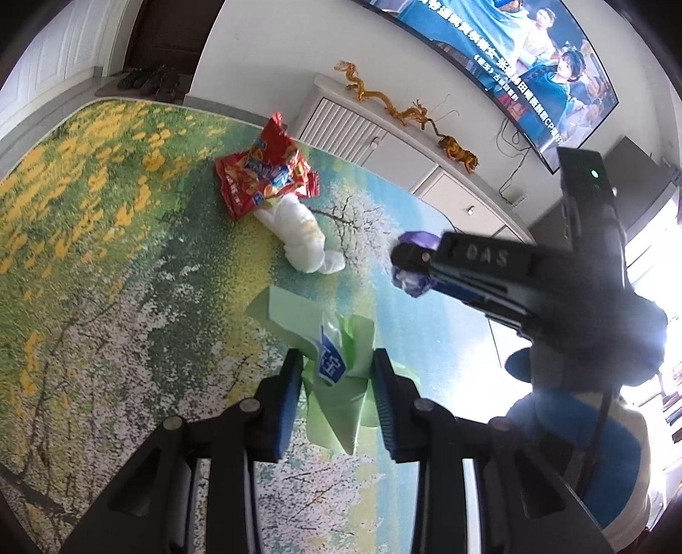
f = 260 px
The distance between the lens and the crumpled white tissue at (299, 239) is 168 millimetres.
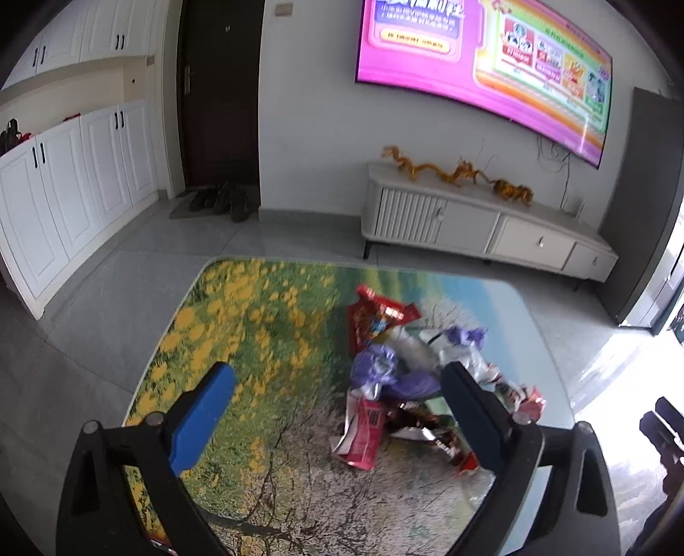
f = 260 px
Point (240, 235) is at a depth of 1379 millimetres.
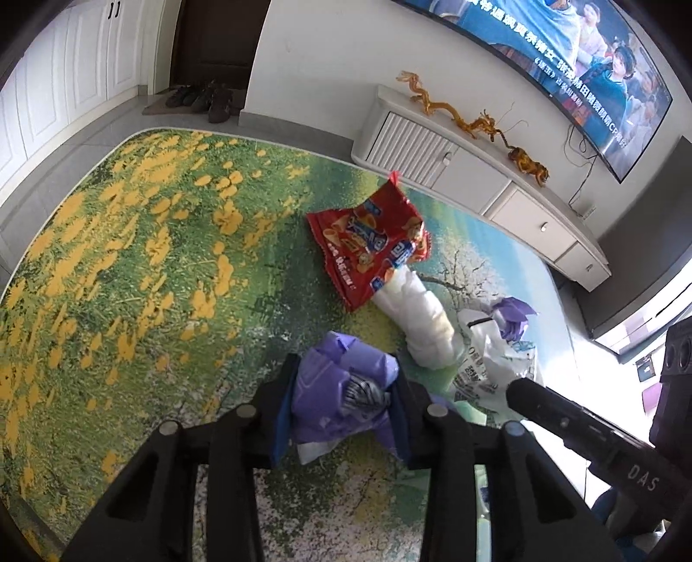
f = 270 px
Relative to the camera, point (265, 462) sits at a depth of 62 millimetres.
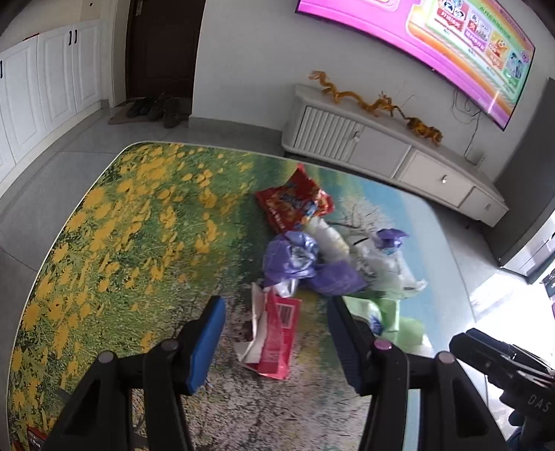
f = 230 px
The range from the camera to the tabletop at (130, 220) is 225 millimetres.
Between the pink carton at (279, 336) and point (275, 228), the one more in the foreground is the pink carton at (279, 336).
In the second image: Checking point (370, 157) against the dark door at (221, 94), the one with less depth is point (370, 157).
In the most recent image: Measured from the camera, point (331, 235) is 229 millimetres away.
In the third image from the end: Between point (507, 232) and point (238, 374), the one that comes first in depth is point (238, 374).
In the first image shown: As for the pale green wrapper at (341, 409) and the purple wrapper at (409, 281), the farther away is the purple wrapper.
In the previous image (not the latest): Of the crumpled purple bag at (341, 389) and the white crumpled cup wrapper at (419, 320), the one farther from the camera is the white crumpled cup wrapper.
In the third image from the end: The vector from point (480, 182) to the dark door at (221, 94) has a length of 1881 millimetres.
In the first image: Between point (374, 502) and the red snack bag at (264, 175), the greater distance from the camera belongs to the red snack bag at (264, 175).
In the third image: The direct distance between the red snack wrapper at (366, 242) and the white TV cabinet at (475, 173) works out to 999 millimetres.
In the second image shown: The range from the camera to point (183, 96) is 1426 millimetres.
